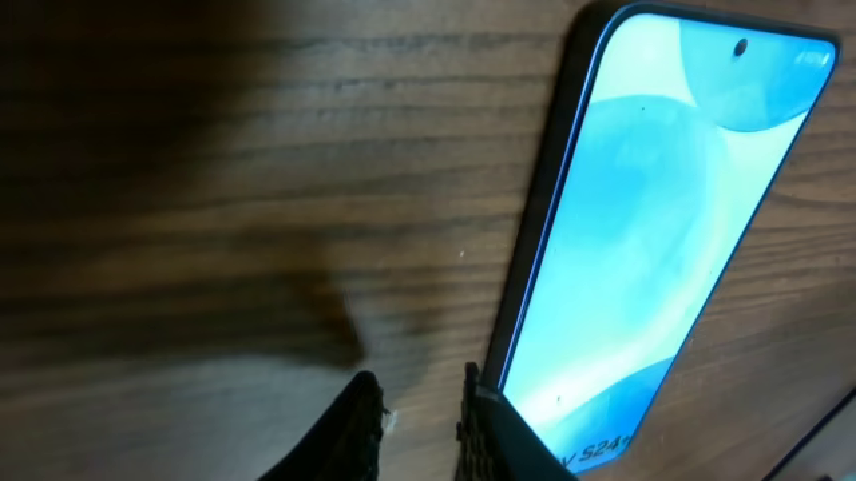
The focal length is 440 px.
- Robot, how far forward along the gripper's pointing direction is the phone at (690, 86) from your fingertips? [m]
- Close to 0.022 m.
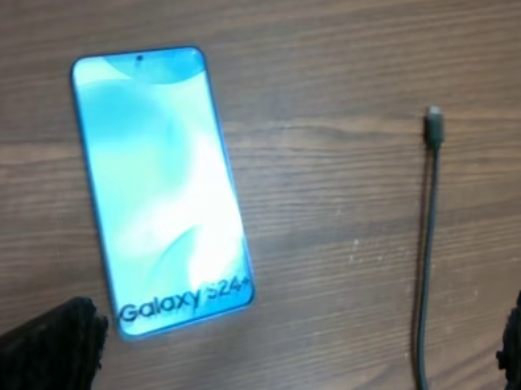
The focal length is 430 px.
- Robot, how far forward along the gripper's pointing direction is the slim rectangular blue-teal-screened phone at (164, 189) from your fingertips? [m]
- Close to 0.138 m.
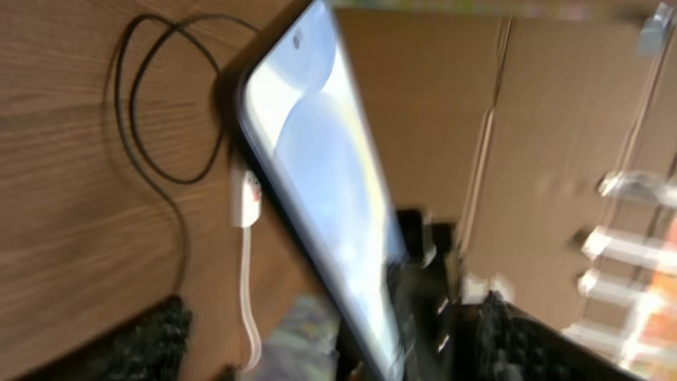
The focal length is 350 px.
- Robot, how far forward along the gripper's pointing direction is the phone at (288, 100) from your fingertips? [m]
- Close to 0.014 m.
